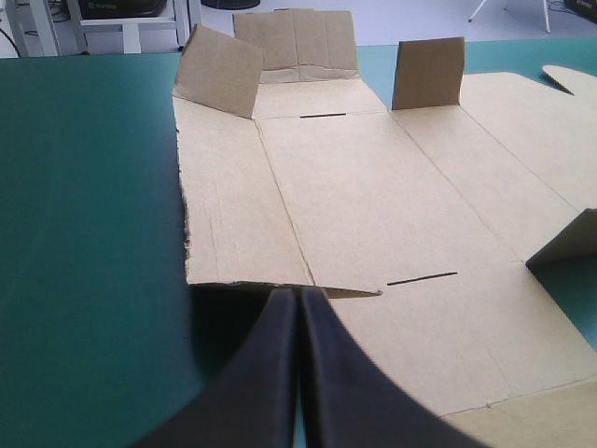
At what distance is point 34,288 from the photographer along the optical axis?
0.342 m

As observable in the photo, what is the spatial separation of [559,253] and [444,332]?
136mm

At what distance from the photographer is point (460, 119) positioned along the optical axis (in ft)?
1.993

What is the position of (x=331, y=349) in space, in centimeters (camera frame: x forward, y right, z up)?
(8.6, 0.7, -2.8)

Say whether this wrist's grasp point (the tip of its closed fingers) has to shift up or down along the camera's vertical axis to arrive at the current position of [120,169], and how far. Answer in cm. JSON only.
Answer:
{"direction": "up", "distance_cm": 6.3}

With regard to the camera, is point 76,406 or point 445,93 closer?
point 76,406

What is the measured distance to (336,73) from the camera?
0.687 metres

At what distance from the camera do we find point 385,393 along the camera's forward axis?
7.2cm

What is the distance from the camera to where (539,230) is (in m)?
0.437

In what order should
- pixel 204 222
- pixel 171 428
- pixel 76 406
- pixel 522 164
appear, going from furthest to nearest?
pixel 522 164 → pixel 204 222 → pixel 76 406 → pixel 171 428

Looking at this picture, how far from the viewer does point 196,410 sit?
67 millimetres

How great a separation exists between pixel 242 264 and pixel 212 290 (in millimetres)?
34

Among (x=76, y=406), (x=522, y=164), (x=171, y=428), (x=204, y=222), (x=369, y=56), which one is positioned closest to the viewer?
(x=171, y=428)

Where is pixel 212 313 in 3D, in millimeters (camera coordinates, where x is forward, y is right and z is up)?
(336, -60, -82)

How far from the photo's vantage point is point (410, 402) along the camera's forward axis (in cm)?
6.9

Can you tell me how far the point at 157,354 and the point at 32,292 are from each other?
110 mm

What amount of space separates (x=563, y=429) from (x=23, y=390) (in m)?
0.329

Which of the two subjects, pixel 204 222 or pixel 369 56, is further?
pixel 369 56

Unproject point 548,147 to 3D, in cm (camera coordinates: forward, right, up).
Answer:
(56.4, 30.7, 6.4)

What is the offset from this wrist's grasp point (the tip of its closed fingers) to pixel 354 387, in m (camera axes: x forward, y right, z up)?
(-0.047, 0.008, 0.002)

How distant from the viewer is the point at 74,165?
46.7 cm

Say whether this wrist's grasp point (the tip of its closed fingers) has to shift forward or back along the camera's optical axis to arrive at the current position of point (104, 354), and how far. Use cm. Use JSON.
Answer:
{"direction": "forward", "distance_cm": 18.4}

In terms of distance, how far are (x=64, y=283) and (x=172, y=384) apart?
122 mm

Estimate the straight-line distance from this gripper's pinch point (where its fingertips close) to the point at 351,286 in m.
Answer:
0.252

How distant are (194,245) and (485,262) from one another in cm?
24.5

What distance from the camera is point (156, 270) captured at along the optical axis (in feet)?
1.199

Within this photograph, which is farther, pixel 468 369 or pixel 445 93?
pixel 445 93
